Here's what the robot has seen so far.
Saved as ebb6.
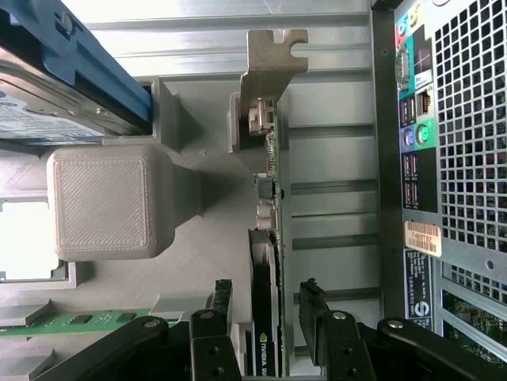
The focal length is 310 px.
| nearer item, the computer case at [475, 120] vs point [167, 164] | point [167, 164] |
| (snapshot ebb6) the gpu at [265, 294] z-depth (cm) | 14.2 |
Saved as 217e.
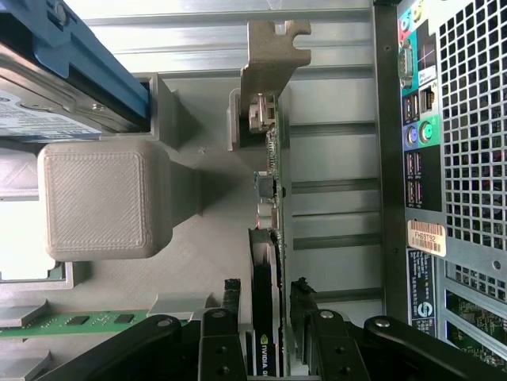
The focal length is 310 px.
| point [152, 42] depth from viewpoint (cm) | 21.5 |
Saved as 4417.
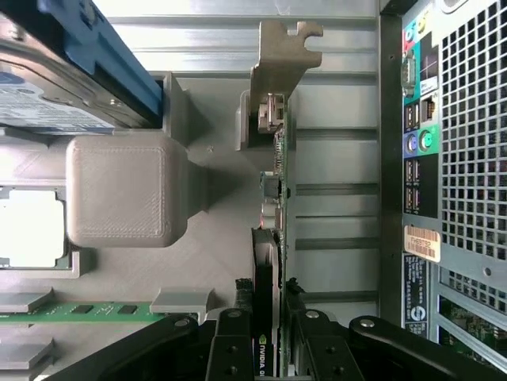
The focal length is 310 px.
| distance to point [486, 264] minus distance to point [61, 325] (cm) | -7.6 |
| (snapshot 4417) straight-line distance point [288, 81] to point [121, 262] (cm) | 17.2 |
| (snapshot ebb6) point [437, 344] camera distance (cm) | 8.6 |
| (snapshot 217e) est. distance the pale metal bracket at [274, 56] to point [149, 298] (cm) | 18.2 |
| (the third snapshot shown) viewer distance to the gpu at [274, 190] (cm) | 14.6 |
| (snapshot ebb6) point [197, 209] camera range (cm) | 20.4 |
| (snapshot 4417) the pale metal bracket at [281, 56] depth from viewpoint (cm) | 9.6 |
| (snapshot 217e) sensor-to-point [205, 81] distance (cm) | 21.5 |
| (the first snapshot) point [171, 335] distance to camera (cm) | 10.1 |
